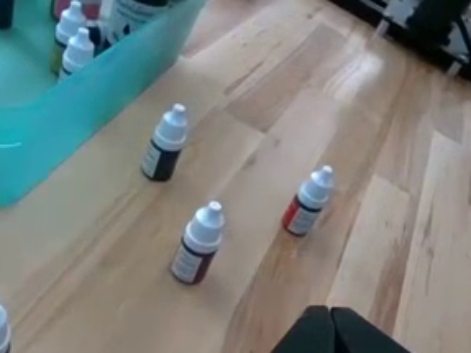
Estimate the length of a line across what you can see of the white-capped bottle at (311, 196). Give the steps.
Actual size ≈ 4.9 cm
Edges: (289, 232), (331, 167)
Size in pixels = sqrt((331 - 289)^2 + (232 - 167)^2) = 77 px
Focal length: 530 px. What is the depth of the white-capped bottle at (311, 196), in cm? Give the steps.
Distance = focal length * actual size / size in pixels = 530 * 4.9 / 77 = 33.7 cm
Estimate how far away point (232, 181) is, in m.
0.356
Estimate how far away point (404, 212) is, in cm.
41.7
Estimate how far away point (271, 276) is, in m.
0.309
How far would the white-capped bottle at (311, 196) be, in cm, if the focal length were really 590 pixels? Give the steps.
Distance = focal length * actual size / size in pixels = 590 * 4.9 / 77 = 37.5 cm
